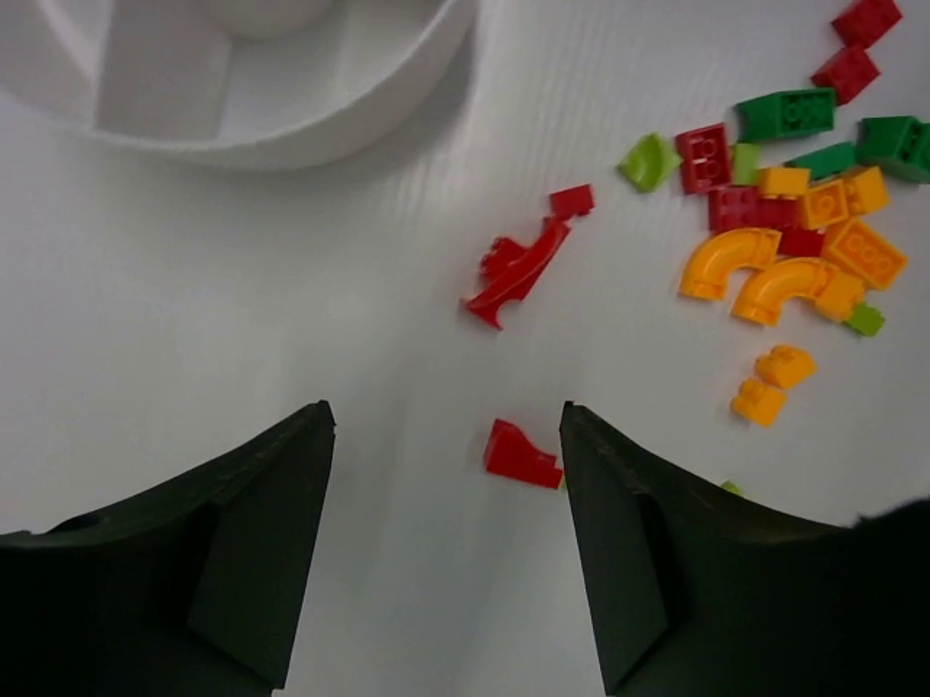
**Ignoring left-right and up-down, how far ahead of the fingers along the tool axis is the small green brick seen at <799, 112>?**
12 centimetres.

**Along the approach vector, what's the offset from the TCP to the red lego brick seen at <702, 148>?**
12 centimetres.

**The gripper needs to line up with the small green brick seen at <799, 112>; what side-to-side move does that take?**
Right by 13 centimetres.

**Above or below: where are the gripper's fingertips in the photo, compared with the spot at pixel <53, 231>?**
Below.

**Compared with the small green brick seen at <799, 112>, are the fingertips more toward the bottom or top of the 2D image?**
Bottom.

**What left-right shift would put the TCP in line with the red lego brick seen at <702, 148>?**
Right by 10 centimetres.

